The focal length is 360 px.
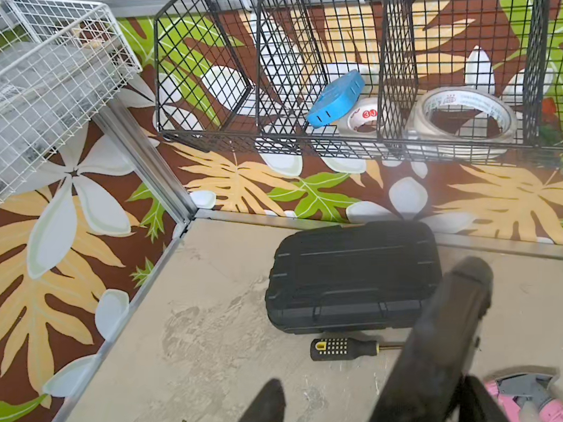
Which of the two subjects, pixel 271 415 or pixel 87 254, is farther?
pixel 87 254

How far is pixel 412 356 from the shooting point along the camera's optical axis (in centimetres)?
7.9

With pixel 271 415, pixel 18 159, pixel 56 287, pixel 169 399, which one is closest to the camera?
pixel 271 415

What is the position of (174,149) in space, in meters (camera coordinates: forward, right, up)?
(0.713, -0.181, 0.106)

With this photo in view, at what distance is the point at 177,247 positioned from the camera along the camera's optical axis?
753 millimetres

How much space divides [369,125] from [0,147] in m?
0.34

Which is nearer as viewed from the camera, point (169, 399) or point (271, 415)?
point (271, 415)

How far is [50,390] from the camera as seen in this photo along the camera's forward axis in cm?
65.9

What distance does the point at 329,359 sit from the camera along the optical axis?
1.635ft

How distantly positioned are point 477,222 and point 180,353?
50.1 cm

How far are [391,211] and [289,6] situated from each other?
0.35m

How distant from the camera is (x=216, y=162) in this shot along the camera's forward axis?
69.5cm

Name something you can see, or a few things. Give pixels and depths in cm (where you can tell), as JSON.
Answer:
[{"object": "screwdriver", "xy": [345, 347], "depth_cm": 48.8}, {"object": "black spray nozzle", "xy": [446, 334]}, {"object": "flat black ribbed case", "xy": [352, 275], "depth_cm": 49.9}, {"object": "grey-and-pink spray nozzle", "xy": [524, 392], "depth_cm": 38.1}]

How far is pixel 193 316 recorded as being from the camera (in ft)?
2.10

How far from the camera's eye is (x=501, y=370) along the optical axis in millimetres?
417

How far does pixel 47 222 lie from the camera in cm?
62.7

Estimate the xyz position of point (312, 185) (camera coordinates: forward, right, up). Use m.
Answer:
(0.635, 0.059, 0.043)

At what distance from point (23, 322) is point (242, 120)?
40.2 centimetres
